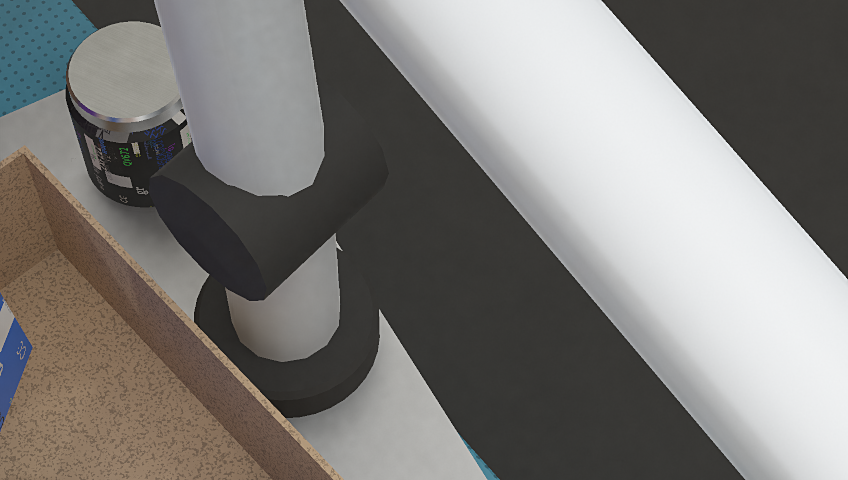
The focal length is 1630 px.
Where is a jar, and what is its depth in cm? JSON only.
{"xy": [125, 108], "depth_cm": 103.4}
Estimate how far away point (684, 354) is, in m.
0.531
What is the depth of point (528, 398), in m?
1.725
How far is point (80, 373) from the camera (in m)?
1.052
